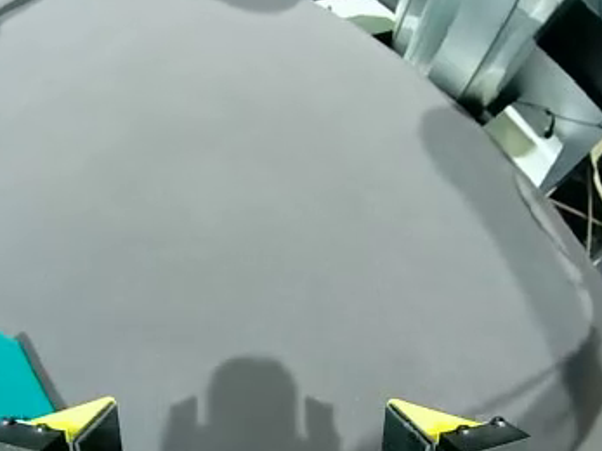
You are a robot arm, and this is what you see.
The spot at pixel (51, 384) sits 0.229 m from the camera.
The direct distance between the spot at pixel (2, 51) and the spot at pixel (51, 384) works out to 0.557 m.
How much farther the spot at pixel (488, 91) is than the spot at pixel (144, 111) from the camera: 0.435 m.
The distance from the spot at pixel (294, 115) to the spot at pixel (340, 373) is 0.286 m.
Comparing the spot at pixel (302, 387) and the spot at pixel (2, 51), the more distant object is the spot at pixel (2, 51).
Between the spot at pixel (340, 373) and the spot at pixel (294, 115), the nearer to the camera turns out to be the spot at pixel (340, 373).
